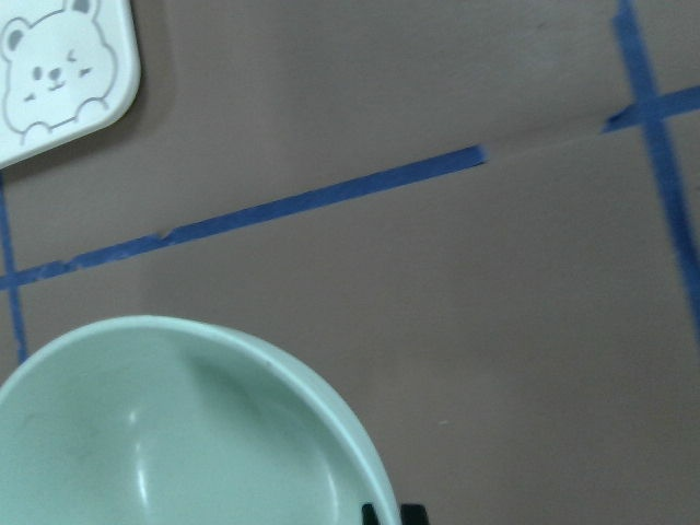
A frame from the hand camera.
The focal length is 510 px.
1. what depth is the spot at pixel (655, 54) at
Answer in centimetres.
22.0 centimeters.
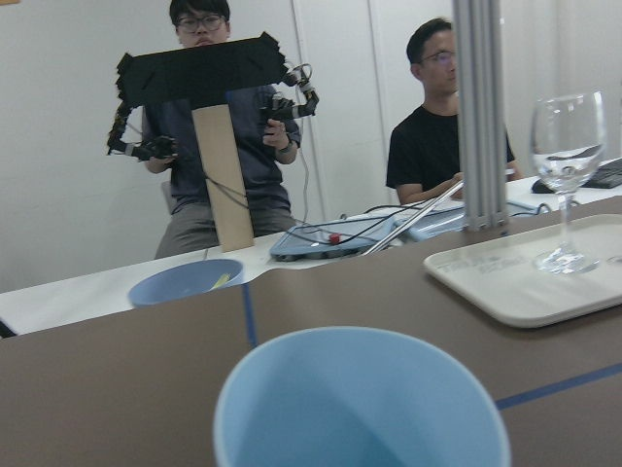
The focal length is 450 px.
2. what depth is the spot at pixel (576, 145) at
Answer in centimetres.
49.1 centimeters.
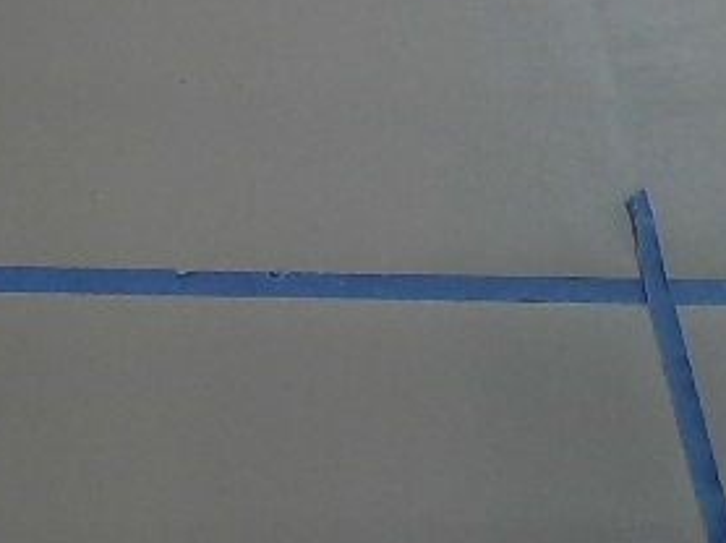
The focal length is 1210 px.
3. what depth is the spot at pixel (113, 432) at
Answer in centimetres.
36.8 centimeters.
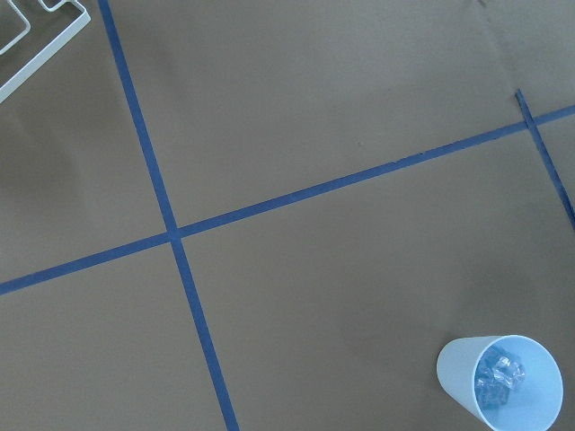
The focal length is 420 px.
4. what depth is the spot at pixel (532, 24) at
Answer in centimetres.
48.3 centimeters.
